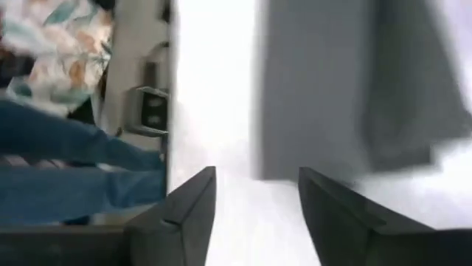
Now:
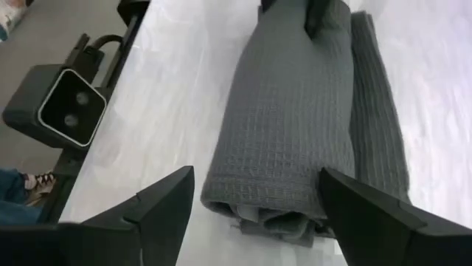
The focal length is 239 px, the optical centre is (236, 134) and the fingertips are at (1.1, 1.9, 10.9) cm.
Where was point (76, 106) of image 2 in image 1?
[154, 109]
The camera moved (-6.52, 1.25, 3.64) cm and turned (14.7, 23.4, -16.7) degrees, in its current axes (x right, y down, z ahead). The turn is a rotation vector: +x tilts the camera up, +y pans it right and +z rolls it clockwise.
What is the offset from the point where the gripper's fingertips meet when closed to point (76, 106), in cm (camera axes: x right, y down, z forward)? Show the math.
In image 1: (154, 109)
Lens distortion: small
Without the rotation = (154, 109) rotated by (-14.7, -23.4, 16.7) degrees = (26, 127)
Disparity in x = 26 - 76 = -50 px
Pixels from centre = 26 - 236 = -210 px
Depth = (focal length · move right - pixels from centre · move ahead) / disparity = (239 · (-6.52) - (-210) · 3.64) / (-50) = (-1558.28 - (-764.4)) / (-50) = -793.88 / (-50) = 15.9 cm
Right of the camera ≈ -10.8 cm
Down from the camera ≈ -1.8 cm
Offset = (right, down, depth) - fingertips = (-10.8, -1.8, 15.9) - (1.1, 1.9, 10.9) = (-11.9, -3.7, 5.0) cm
Would the fingertips close on that exact spot? no
